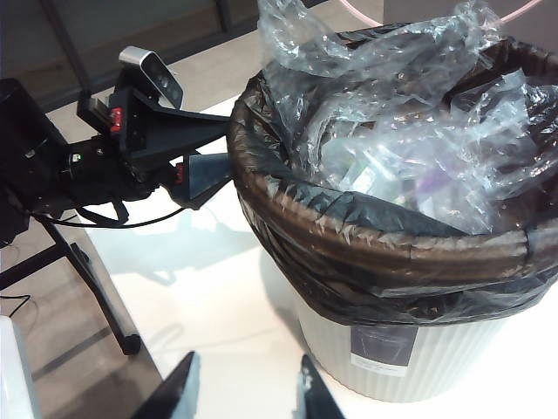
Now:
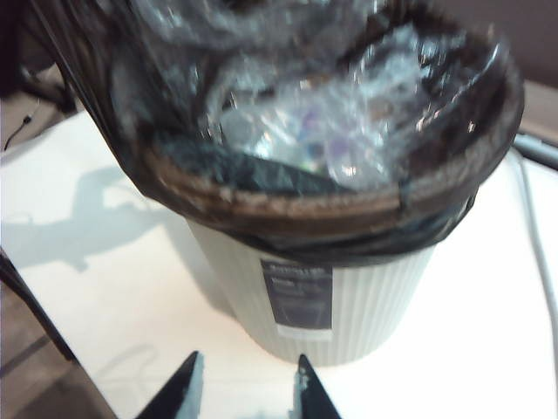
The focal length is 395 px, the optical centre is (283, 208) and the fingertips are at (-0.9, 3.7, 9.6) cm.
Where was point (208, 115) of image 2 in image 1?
[308, 142]
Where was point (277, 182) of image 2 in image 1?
[387, 221]
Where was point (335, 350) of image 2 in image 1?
[405, 387]
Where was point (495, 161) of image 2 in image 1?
out of view
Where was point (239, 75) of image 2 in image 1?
[341, 106]
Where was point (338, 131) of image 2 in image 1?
[443, 171]
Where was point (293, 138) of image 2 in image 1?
[392, 173]
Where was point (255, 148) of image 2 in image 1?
[354, 180]
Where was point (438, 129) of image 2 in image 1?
[544, 178]
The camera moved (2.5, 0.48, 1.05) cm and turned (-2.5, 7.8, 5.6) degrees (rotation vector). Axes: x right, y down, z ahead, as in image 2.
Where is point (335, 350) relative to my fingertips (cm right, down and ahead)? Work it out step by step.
Same point in image 1: (405, 387)
Lens distortion: small
Corrected for the turn = (405, 387) rotated by (2.5, -7.8, -5.6) degrees = (362, 352)
Disparity in x = 362 - 335 = 27 px
Pixels from centre = 362 - 283 = 79 px
Depth = (focal length * move right - pixels from centre * move ahead) / disparity = (395 * 2.5 - 79 * 1.05) / 27 = (987.5 - 82.95) / 27 = 904.55 / 27 = 33.5 cm
Right of the camera = (x - centre x) * depth / focal length = (335 - 283) * 33.5 / 395 = 4.4 cm
Down from the camera = (y - centre y) * depth / focal length = (350 - 208) * 33.5 / 395 = 12.0 cm
Offset = (right, down, depth) - fingertips = (4.4, 12.0, 33.5) - (-0.9, 3.7, 9.6) = (5.3, 8.3, 23.9) cm
If I closed now, would that point be between the fingertips? no
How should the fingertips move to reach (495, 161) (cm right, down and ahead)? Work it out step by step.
Same point in image 1: out of view, so can't triangulate
Depth by eye ~ 18.9 cm
Right of the camera ~ 10.0 cm
Down from the camera ~ -2.2 cm
Offset = (right, down, depth) - fingertips = (10.0, -2.2, 18.9) - (-0.9, 3.7, 9.6) = (10.9, -5.9, 9.3) cm
If I closed now, would that point be between the fingertips? no
